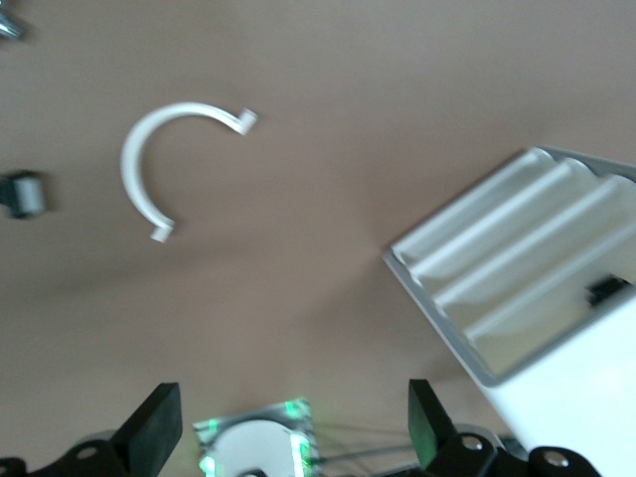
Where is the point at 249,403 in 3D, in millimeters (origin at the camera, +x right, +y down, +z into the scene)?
(-121, 273, 650)

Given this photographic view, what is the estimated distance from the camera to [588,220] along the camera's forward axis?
16.91 inches

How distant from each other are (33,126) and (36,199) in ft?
0.268

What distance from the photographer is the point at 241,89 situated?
0.453 meters

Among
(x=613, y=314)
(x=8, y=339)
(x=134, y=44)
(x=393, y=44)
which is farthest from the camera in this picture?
(x=8, y=339)

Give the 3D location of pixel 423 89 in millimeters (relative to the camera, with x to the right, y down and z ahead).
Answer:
(132, -197, 495)

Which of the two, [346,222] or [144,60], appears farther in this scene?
[346,222]

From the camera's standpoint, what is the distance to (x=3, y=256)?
47.6cm

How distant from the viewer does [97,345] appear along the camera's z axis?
1.803ft

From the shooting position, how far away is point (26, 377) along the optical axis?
1.793 ft

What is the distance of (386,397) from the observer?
70.7cm

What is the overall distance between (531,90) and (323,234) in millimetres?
346

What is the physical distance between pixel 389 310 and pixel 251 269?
0.234 metres

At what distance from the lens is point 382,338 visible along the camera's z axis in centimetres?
64.7

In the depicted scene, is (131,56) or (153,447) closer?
(153,447)

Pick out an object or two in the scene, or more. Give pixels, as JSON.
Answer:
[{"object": "drawer", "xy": [542, 303]}]

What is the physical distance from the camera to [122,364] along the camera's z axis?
0.569 m

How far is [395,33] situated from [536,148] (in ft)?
0.850
